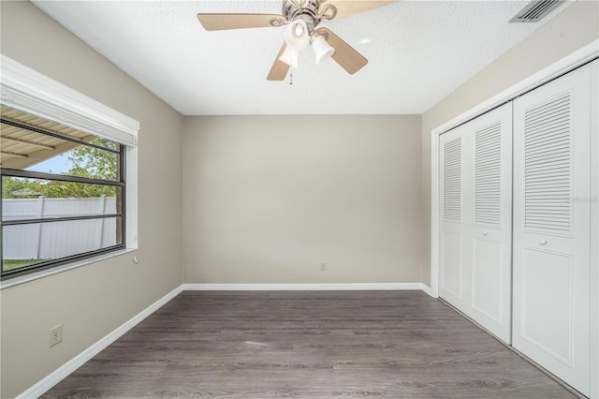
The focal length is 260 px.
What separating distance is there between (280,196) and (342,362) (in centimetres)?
224

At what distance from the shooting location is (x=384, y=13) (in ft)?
5.68

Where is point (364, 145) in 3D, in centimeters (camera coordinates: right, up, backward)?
(93, 77, -374)

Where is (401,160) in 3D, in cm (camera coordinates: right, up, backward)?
(146, 56, -373)

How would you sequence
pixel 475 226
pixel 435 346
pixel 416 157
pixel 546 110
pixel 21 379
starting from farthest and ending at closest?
pixel 416 157 → pixel 475 226 → pixel 435 346 → pixel 546 110 → pixel 21 379

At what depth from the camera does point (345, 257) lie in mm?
3742

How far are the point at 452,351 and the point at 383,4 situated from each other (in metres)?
2.58

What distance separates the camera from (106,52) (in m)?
2.17

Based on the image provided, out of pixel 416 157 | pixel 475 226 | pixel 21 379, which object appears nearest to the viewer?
pixel 21 379

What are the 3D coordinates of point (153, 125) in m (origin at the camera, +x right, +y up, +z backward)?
(-1.67, 0.86, -3.00)

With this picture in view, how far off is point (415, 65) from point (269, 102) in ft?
5.54

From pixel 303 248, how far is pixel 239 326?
1.42 m

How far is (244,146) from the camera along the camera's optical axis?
12.3 feet

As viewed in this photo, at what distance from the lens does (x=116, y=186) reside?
102 inches

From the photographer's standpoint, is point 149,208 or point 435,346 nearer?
point 435,346

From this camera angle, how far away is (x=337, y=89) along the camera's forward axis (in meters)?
2.89

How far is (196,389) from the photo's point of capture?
1.78 m

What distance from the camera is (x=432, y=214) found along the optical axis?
11.3 feet

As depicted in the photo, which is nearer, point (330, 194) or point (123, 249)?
point (123, 249)

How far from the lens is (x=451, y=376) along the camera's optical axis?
75.1 inches

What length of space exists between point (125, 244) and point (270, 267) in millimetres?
1814

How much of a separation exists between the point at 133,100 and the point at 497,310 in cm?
402

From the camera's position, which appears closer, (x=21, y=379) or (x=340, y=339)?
(x=21, y=379)
